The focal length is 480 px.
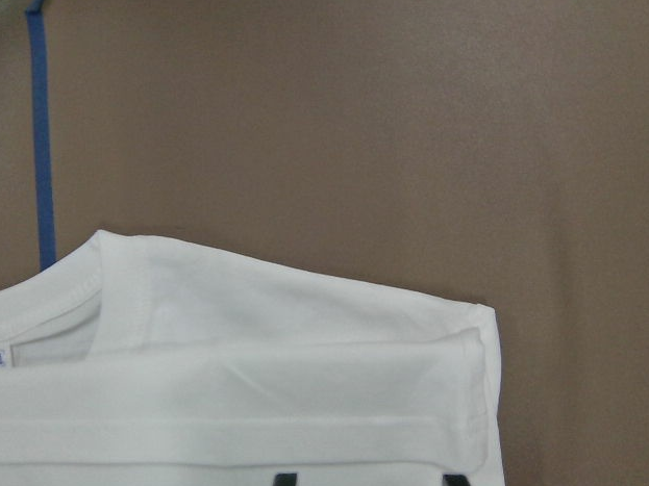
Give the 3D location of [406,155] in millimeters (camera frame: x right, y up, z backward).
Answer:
(42, 45, -247)

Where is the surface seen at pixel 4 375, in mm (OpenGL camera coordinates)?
(-181, -75, -274)

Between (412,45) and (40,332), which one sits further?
(40,332)

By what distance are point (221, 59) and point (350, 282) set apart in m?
0.142

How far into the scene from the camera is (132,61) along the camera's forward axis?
10.76 inches

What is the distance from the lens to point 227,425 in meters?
0.253

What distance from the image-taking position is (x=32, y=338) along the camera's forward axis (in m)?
0.273

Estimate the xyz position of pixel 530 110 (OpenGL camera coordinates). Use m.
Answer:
(0.103, 0.066, -0.239)

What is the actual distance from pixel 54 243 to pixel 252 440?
15.8 centimetres

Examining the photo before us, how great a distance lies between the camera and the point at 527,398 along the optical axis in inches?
9.16

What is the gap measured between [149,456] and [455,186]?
0.215 meters

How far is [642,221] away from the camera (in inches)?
9.00

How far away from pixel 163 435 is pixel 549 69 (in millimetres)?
275

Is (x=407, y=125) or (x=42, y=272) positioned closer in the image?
(x=407, y=125)

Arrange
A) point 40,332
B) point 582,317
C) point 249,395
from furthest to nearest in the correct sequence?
point 40,332
point 249,395
point 582,317

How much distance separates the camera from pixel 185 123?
0.267m

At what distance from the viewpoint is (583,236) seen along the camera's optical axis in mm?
232

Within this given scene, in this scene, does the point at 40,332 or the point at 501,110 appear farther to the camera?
the point at 40,332

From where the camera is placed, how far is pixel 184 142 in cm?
26.6

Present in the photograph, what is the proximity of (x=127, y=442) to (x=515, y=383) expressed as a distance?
20.4 centimetres

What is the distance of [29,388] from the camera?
271 mm

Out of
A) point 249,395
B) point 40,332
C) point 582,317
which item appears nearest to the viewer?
point 582,317

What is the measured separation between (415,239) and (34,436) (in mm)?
236
